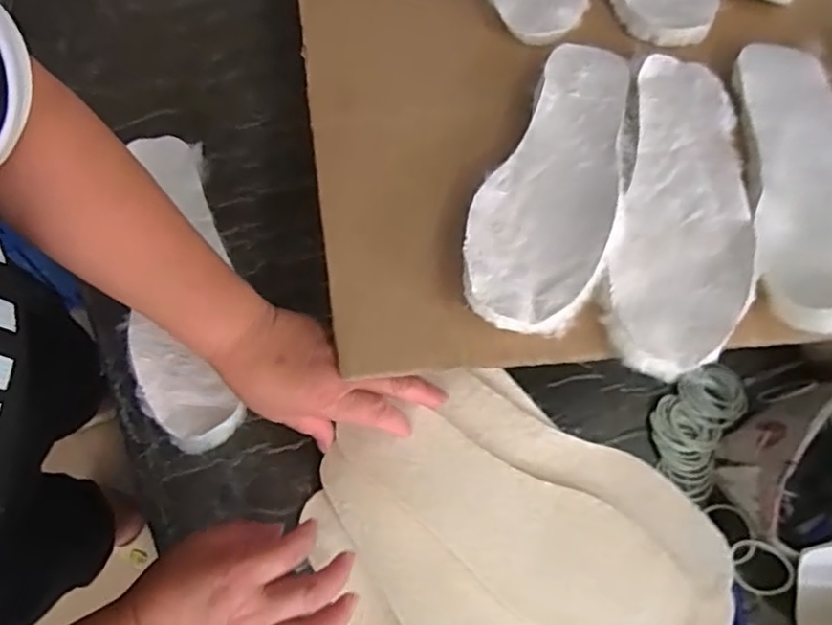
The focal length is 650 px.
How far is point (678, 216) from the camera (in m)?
0.442
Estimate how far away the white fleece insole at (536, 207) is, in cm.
47.3
